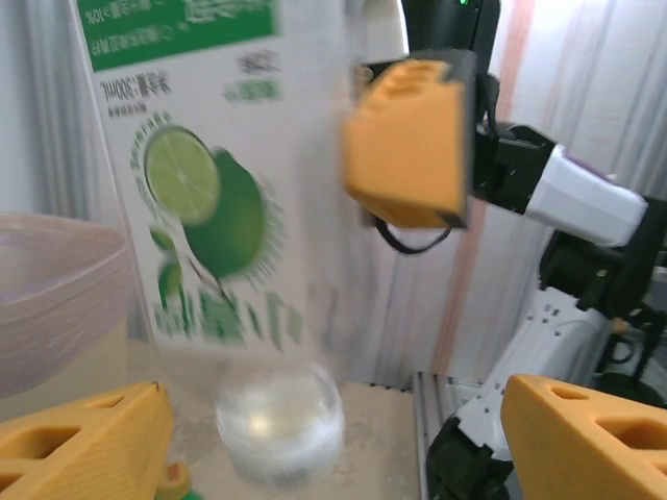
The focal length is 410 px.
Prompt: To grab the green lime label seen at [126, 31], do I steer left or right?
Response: left

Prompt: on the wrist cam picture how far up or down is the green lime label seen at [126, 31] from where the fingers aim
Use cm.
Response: up by 7.6

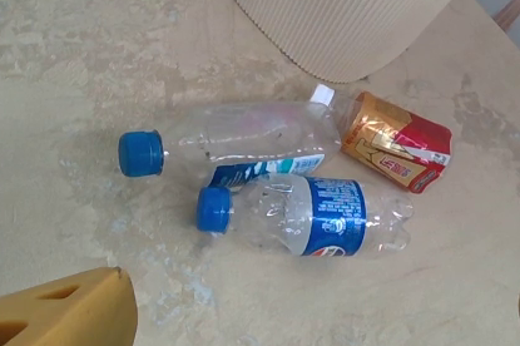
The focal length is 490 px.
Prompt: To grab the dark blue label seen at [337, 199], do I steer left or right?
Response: right

